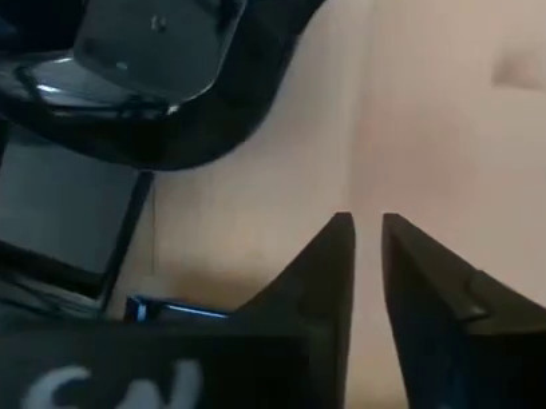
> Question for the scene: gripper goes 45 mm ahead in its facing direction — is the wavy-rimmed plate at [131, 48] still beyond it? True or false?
false
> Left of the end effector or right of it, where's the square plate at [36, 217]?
left
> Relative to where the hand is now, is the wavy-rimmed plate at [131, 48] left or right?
left
